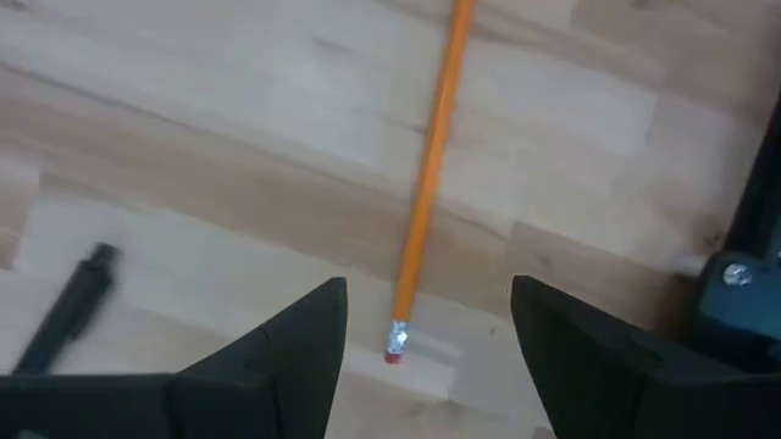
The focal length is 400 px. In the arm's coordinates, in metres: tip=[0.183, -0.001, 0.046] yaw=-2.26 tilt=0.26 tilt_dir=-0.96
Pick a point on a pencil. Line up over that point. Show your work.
Pencil: at (426, 193)
Spot straight below the gripper: (405, 250)
Error right in the image ≈ 0.009 m
Error up in the image ≈ 0.024 m
Image right, in the arm's axes = (cos(yaw), sin(yaw)) = (cos(-2.26), sin(-2.26)) = (-0.636, -0.772)
Image up, in the arm's axes = (-sin(yaw), cos(yaw)) = (0.772, -0.636)
Move = error right · image right + error up · image up = 0.009 · (-0.636, -0.772) + 0.024 · (0.772, -0.636) = (0.013, -0.022) m
Target = tip + move = (0.183, -0.001) + (0.013, -0.022) = (0.196, -0.023) m
Length of the move = √(0.013² + (-0.022)²) = 0.026 m
Lined up to begin with (within 0.02 m)? 0.026 ≥ 0.02, so no
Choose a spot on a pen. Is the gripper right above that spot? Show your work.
Pen: at (61, 309)
Spot straight below the gripper: (405, 250)
Error right in the image ≈ -0.139 m
Error up in the image ≈ -0.023 m
Image right, in the arm's axes = (cos(yaw), sin(yaw)) = (cos(-2.26), sin(-2.26)) = (-0.636, -0.772)
Image up, in the arm's axes = (-sin(yaw), cos(yaw)) = (0.772, -0.636)
Move = error right · image right + error up · image up = -0.139 · (-0.636, -0.772) + (-0.023) · (0.772, -0.636) = (0.071, 0.122) m
Target = tip + move = (0.183, -0.001) + (0.071, 0.122) = (0.254, 0.121) m
Length of the move = √(0.071² + 0.122²) = 0.141 m
Lined up (within 0.02 m)? 0.141 ≥ 0.02, so no
